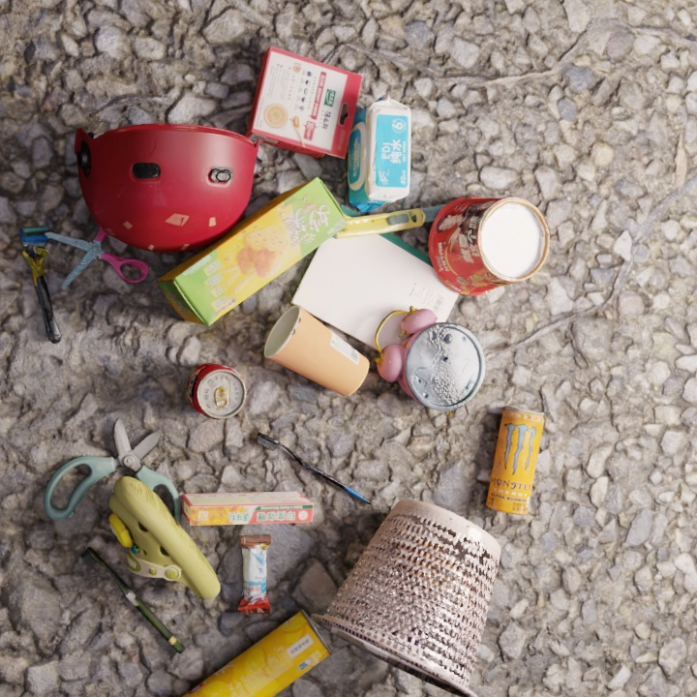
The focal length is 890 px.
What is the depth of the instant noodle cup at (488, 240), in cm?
118.2
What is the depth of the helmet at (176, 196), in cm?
101.0
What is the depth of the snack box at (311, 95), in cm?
114.2
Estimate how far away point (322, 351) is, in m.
1.111
